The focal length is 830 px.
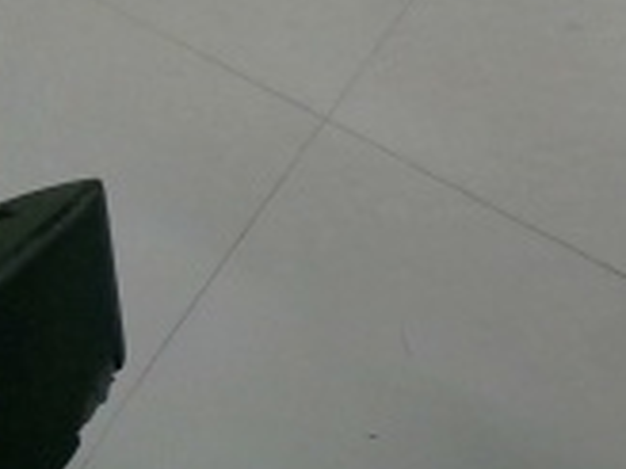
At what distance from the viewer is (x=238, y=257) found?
0.656ft

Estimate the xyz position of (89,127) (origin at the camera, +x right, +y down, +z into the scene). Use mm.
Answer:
(-56, -28, 221)

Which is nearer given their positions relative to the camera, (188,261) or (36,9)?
(188,261)

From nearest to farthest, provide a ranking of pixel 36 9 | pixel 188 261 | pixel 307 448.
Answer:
pixel 307 448 < pixel 188 261 < pixel 36 9

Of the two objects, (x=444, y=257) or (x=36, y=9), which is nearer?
(x=444, y=257)

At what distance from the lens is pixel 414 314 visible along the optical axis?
18.6 cm

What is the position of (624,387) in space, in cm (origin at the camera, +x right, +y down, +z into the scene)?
(6.6, 3.3, 17.0)

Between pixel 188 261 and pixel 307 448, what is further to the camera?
pixel 188 261

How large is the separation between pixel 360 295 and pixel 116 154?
74mm

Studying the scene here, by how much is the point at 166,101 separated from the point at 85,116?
2.1cm

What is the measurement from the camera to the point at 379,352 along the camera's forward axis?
185 millimetres

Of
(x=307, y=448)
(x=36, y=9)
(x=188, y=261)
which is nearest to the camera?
(x=307, y=448)

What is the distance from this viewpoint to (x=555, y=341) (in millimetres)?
177

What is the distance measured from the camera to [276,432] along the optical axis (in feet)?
0.604

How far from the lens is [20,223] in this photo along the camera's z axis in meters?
0.084

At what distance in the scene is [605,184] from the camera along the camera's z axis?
18.6 centimetres

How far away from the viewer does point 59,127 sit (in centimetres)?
22.3

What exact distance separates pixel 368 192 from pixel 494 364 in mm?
50

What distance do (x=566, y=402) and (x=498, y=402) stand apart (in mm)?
15

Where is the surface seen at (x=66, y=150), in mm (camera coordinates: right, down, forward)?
(-61, -22, 220)

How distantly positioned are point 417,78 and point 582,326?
0.074 metres

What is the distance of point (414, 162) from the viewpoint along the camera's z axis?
19.8cm

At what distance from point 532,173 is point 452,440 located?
6.4 cm
